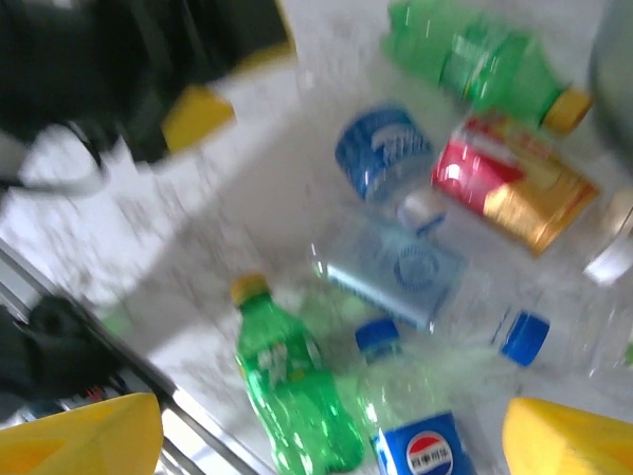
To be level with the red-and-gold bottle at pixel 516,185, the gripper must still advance 17.7 centimeters.
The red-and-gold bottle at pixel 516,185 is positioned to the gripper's right.
